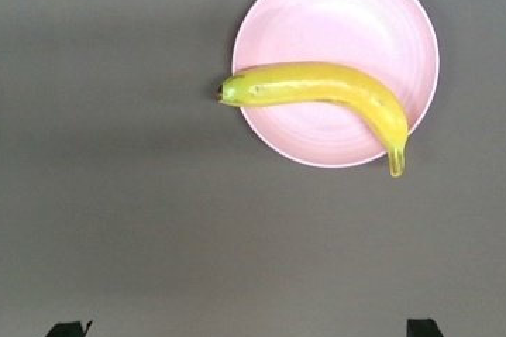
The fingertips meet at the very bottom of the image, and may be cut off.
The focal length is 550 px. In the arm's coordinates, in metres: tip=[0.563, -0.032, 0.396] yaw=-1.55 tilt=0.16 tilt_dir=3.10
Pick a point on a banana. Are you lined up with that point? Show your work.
Banana: at (296, 81)
Going straight down, the gripper lands at: (270, 90)
Error right in the picture ≈ 0.024 m
Error up in the picture ≈ 0.008 m
Picture right, in the arm's axes = (cos(yaw), sin(yaw)) = (cos(-1.55), sin(-1.55)) = (0.021, -1.000)
Picture up, in the arm's axes = (-sin(yaw), cos(yaw)) = (1.000, 0.021)
Move = error right × picture right + error up × picture up = 0.024 × (0.021, -1.000) + 0.008 × (1.000, 0.021) = (0.009, -0.024) m
New position = tip + move = (0.563, -0.032) + (0.009, -0.024) = (0.572, -0.056) m
Length of the move = √(0.009² + (-0.024)²) = 0.026 m
Lined up (within 0.02 m)? 0.026 ≥ 0.02, so no
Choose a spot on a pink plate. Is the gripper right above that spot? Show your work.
Pink plate: at (343, 13)
Going straight down, the gripper lands at: (270, 90)
Error right in the picture ≈ 0.070 m
Error up in the picture ≈ 0.067 m
Picture right, in the arm's axes = (cos(yaw), sin(yaw)) = (cos(-1.55), sin(-1.55)) = (0.021, -1.000)
Picture up, in the arm's axes = (-sin(yaw), cos(yaw)) = (1.000, 0.021)
Move = error right × picture right + error up × picture up = 0.070 × (0.021, -1.000) + 0.067 × (1.000, 0.021) = (0.068, -0.069) m
New position = tip + move = (0.563, -0.032) + (0.068, -0.069) = (0.631, -0.101) m
Length of the move = √(0.068² + (-0.069)²) = 0.097 m
Lined up (within 0.02 m)? 0.097 ≥ 0.02, so no
